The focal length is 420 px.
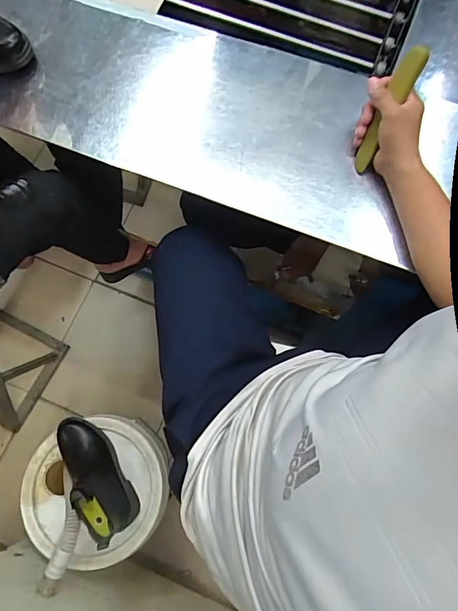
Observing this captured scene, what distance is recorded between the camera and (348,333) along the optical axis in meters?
0.91

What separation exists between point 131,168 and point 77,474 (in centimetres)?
56.5

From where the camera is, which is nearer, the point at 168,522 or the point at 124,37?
the point at 124,37

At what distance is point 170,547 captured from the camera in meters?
1.15

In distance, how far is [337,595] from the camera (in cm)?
18.8

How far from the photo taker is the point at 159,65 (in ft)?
2.30

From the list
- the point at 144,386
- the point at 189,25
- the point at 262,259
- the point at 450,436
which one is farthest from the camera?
the point at 144,386

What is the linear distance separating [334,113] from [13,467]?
1.22m

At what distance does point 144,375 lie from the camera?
1303 millimetres

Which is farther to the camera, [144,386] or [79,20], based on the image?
[144,386]

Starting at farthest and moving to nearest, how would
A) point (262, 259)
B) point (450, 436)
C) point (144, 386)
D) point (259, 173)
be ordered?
1. point (144, 386)
2. point (262, 259)
3. point (259, 173)
4. point (450, 436)

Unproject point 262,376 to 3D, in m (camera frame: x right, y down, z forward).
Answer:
(0.043, 0.091, 0.538)

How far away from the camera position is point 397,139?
570mm

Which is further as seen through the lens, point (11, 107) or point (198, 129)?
point (11, 107)

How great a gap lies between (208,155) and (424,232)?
336mm

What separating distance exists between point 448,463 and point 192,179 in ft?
1.77

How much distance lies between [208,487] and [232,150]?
0.48 m

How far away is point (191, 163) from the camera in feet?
2.12

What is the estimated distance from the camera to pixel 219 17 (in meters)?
0.78

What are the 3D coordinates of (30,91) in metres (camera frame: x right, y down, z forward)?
(-0.344, -0.369, 0.728)

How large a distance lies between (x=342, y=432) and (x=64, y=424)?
791 mm

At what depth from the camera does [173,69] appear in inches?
27.51

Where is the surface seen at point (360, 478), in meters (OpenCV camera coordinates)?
(0.065, 0.086, 0.208)
